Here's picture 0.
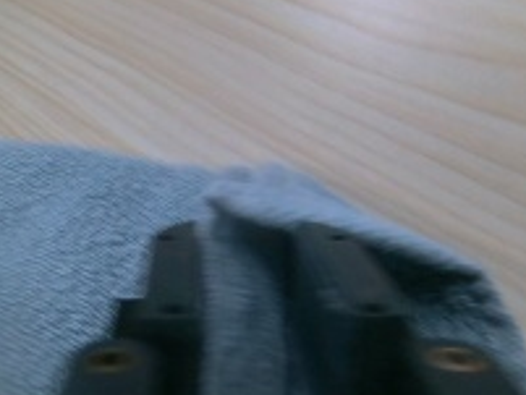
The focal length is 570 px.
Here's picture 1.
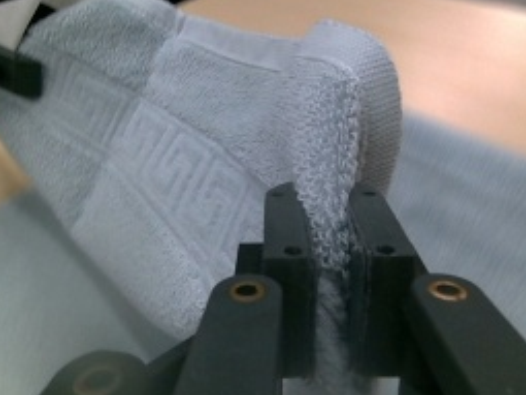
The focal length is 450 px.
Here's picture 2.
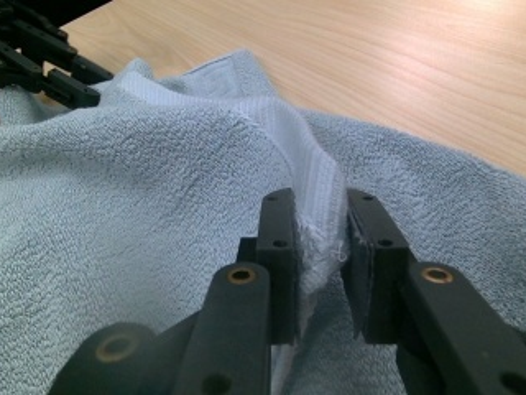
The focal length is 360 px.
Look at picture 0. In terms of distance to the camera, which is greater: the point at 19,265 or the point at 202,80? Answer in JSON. {"result": "point at 202,80"}
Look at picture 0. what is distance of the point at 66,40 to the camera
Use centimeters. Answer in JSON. {"result_cm": 22.2}
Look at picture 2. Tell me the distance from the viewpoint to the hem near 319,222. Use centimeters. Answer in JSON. {"result_cm": 9.8}
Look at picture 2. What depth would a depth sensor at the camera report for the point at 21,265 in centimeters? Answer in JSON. {"result_cm": 14.8}
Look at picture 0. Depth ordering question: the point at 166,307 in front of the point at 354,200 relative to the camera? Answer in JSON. {"result": true}
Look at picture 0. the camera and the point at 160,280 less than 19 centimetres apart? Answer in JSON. {"result": true}
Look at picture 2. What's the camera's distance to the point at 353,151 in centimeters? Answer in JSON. {"result_cm": 18.0}
